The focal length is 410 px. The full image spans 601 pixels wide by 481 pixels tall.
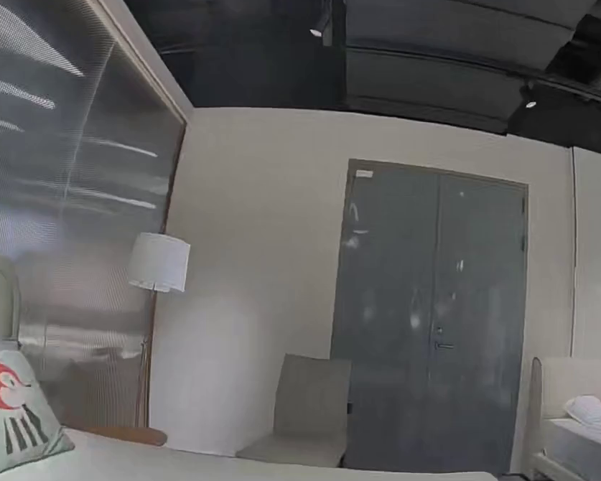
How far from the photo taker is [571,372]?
237.2cm

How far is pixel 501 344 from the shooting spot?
8.841 feet

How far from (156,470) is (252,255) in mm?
2060

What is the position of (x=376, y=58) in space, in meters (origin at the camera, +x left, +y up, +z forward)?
(-0.457, 1.256, 2.622)

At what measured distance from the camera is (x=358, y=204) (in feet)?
10.05

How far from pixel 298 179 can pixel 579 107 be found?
2.67 meters

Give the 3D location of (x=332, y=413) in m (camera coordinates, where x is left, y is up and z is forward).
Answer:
(-0.139, -0.843, 1.869)

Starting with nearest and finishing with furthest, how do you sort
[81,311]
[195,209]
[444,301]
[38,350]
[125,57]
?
[38,350] < [81,311] < [125,57] < [444,301] < [195,209]

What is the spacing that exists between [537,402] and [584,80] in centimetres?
290.1

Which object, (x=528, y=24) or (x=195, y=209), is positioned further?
(x=195, y=209)

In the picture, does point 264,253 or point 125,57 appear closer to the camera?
point 125,57

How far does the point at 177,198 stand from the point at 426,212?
6.352ft

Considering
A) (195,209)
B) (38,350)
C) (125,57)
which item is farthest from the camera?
(195,209)

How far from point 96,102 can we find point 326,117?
1.76 metres

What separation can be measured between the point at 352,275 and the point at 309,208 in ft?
1.97

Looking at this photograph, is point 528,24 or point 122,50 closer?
point 528,24

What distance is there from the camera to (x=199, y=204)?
3190 millimetres

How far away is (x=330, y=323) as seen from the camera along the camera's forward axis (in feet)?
9.37

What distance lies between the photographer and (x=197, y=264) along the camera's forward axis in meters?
3.06

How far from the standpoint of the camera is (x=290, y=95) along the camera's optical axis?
3358mm

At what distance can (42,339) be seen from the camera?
179.3 centimetres

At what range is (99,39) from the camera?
6.865ft

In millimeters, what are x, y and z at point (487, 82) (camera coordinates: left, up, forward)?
(-1228, 1170, 2560)
